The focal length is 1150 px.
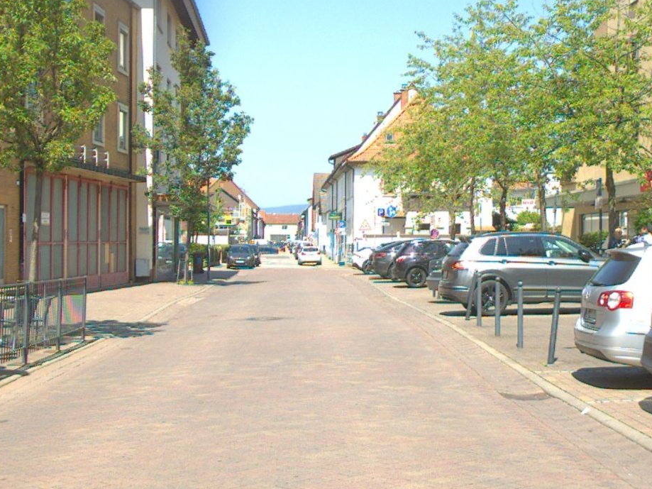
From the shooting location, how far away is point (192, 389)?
40.2ft

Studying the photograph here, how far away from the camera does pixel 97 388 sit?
12.7 m

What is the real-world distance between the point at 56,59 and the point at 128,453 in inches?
447

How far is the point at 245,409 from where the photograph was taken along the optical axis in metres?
10.6

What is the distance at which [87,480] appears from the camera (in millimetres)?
7435

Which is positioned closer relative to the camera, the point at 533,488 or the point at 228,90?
the point at 533,488

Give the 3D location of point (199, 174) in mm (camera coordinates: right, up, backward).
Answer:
(-4607, 2445, -41677)

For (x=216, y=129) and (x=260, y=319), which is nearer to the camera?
(x=260, y=319)

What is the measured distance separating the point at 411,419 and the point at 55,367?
697 centimetres

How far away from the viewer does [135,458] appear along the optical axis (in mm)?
8242

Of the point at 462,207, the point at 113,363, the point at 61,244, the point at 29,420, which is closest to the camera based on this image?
the point at 29,420

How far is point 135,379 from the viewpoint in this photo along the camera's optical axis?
1355cm

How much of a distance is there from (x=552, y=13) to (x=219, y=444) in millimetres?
23061

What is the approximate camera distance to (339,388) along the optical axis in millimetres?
12292

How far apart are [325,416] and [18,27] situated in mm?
11162

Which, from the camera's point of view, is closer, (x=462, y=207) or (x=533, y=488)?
(x=533, y=488)

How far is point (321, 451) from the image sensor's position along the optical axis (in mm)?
8440

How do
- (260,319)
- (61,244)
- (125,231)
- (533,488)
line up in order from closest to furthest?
(533,488)
(260,319)
(61,244)
(125,231)

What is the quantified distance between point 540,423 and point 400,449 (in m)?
2.02

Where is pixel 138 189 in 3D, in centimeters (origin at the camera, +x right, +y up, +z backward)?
(-722, 204, -4427)

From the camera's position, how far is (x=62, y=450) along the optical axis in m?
8.81

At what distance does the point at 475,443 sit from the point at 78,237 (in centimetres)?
2890

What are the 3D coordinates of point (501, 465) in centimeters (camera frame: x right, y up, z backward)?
(123, -148, -805)
